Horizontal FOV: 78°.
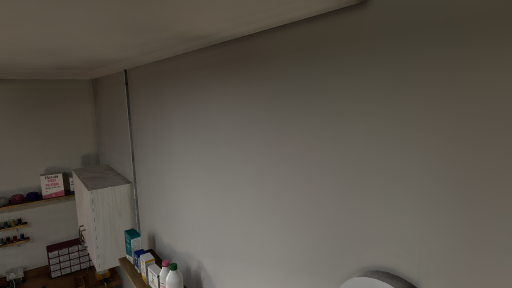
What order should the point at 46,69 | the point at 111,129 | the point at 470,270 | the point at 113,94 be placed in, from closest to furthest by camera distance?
the point at 470,270 → the point at 46,69 → the point at 113,94 → the point at 111,129

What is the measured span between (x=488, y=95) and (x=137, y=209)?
2.08 m

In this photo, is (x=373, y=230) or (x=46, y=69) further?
(x=46, y=69)

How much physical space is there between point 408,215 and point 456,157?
0.14 metres

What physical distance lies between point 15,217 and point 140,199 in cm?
151.0

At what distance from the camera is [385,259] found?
0.64m

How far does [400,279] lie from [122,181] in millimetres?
2013

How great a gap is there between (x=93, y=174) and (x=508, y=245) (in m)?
2.56

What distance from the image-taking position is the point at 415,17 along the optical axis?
54.4cm

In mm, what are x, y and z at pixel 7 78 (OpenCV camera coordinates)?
(-2017, -532, 2561)

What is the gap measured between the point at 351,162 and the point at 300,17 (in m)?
0.35

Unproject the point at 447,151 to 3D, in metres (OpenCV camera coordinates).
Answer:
(0.320, 0.013, 0.527)

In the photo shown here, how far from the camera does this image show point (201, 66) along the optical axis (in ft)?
3.90

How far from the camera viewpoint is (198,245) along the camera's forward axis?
1.40 metres

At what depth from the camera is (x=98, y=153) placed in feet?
10.08

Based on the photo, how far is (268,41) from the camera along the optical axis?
0.86 metres

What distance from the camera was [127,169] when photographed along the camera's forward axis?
7.413ft

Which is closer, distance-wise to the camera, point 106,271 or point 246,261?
point 246,261

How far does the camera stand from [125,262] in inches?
71.81

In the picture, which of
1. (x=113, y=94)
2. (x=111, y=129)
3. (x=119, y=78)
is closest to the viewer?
(x=119, y=78)

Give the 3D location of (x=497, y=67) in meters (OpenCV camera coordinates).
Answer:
(0.352, -0.111, 0.459)

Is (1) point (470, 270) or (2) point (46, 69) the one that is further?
(2) point (46, 69)

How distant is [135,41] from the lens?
100.2 cm
